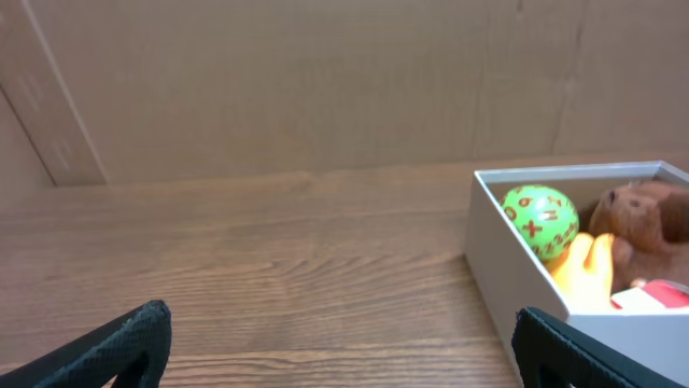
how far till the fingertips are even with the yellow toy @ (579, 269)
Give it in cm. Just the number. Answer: 15.2
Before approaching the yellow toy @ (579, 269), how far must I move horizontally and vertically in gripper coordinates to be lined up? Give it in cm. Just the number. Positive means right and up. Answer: (+18.7, -10.3)
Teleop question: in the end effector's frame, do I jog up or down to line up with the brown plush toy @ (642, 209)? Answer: down
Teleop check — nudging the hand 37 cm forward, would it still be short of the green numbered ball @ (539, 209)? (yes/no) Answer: no
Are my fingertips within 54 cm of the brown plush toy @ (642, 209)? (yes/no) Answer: yes
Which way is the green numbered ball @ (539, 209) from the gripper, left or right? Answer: right
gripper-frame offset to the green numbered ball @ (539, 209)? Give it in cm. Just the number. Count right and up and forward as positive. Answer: (+15.7, -6.1, +17.6)
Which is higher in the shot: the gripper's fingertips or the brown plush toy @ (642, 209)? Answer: the brown plush toy @ (642, 209)
